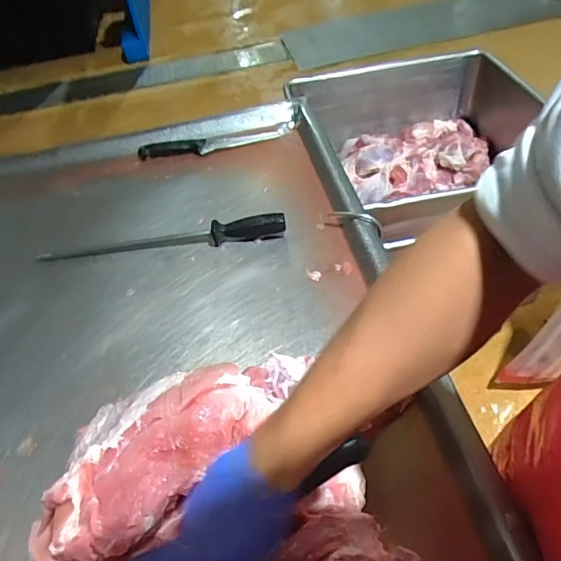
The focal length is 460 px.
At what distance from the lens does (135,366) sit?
0.619 meters

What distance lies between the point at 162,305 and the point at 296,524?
371 mm

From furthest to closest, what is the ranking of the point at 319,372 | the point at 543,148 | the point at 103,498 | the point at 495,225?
the point at 103,498 > the point at 319,372 > the point at 495,225 > the point at 543,148

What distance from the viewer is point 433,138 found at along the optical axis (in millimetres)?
1487

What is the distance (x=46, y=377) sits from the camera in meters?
0.628

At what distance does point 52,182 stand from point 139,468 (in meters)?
0.678

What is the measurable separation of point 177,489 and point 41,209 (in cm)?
64.7

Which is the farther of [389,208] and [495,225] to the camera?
[389,208]

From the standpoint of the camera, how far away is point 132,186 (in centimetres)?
88.3

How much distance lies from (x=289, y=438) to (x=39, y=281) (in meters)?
0.590

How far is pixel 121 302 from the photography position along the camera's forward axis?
0.692 metres

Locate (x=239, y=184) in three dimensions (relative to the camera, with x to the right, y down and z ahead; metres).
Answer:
(-0.076, -0.176, 0.839)

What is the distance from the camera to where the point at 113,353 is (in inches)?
25.13

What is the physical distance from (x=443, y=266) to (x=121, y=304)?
0.529m

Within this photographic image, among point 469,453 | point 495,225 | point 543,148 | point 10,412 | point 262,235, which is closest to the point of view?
point 543,148

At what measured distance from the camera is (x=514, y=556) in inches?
16.56

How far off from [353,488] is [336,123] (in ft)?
4.114

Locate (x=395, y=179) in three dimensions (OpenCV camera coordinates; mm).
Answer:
(348, -306, 1384)

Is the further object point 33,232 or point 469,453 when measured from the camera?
point 33,232

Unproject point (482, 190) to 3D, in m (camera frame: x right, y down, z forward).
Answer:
(0.122, -0.054, 0.276)

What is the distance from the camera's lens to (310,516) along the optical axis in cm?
42.6

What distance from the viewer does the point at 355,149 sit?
1.470m
